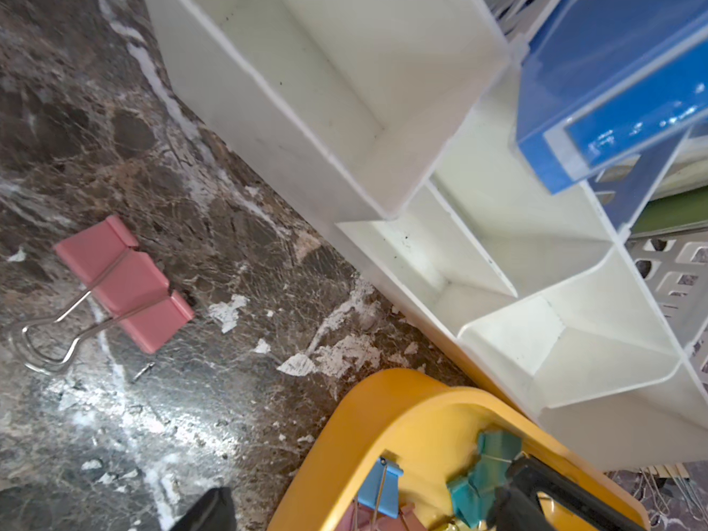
Prompt: How distant is the pink clip at 119,272 from the gripper fingertips? Tell me briefly.
Response: Close to 126 millimetres.

Prompt: What is the projected distance from the fingertips to the tall cream file organiser at 336,78 along the approach direction? Tell me briefly.
Response: 138 millimetres ahead.

Prompt: In which lateral direction, left or right, does the blue clip at 382,477 sit relative to the gripper? Tell me briefly.
Response: Pretty sure it's right.

